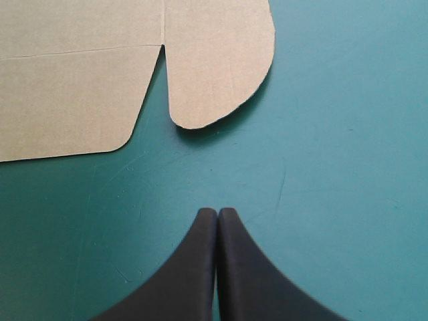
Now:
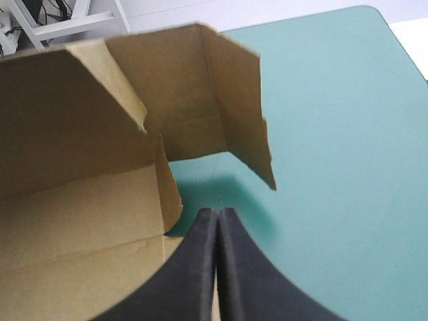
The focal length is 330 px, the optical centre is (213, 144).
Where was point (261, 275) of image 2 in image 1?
on the gripper
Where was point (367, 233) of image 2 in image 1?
[403, 12]
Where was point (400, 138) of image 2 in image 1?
out of view
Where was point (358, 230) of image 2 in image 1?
[392, 9]
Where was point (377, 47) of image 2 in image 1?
out of view
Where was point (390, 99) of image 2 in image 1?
out of view
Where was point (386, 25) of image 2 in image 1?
out of view
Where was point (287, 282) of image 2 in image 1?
on the gripper
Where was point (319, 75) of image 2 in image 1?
out of view
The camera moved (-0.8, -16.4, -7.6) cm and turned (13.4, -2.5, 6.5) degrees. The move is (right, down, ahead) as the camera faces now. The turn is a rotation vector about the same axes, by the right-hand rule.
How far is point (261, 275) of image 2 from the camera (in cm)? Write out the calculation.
In image 1: it moves with the camera, so can't triangulate
Estimated depth ≈ 7.7 cm
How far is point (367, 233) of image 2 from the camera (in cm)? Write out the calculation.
In image 1: (403, 12)
Lens distortion: small
Without the rotation = (403, 12) rotated by (-13.4, 2.5, -6.5) degrees = (397, 73)
Parallax in y = 73 - 233 = -160 px
Pixels from centre = 73 - 144 = -71 px
Depth = (focal length · move down - pixels from centre · move ahead) / parallax = (330 · (-16.4) - (-71) · (-7.6)) / (-160) = (-5412 - 539.6) / (-160) = -5951.6 / (-160) = 37.2 cm
